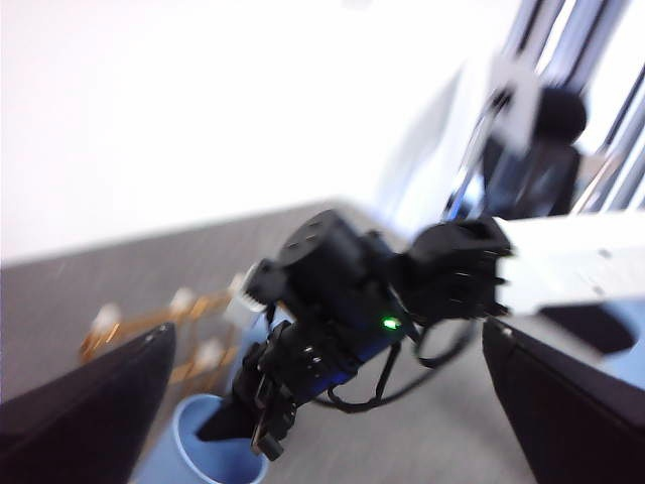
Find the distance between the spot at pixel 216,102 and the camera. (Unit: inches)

About 34.2 in from the camera.

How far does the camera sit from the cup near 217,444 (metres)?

Close to 0.408 m.

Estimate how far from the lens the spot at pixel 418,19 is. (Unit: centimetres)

Roughly 113.3 cm.

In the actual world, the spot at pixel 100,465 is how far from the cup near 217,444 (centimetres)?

Roughly 34.5 cm in a straight line.

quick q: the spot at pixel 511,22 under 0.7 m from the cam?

no

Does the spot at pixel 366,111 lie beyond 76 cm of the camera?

yes

